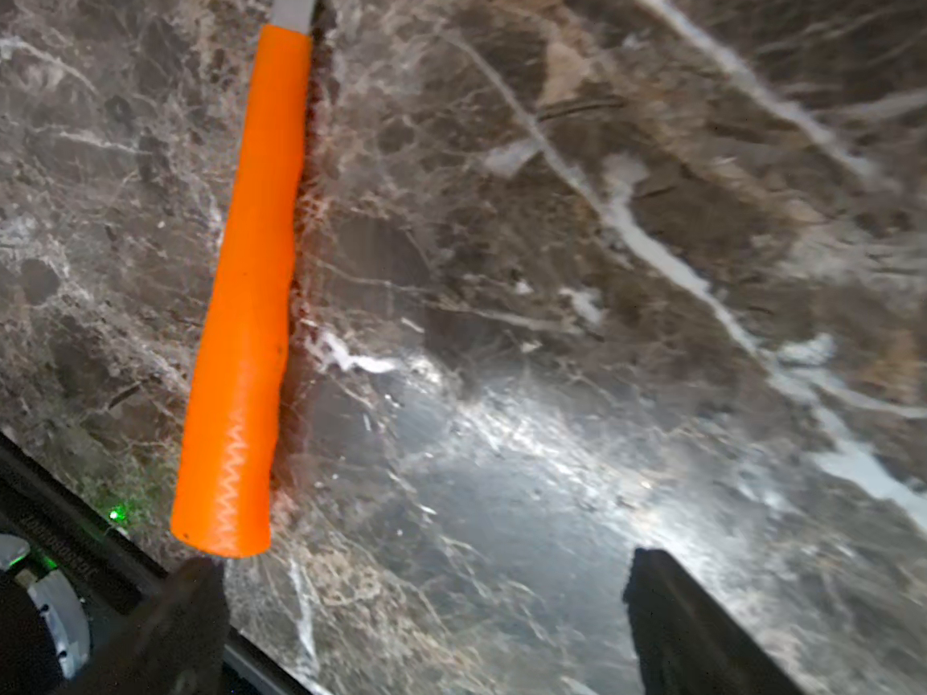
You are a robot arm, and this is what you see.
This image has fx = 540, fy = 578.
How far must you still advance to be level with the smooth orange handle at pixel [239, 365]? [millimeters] 64
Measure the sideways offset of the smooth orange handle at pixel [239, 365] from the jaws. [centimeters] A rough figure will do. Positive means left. 5
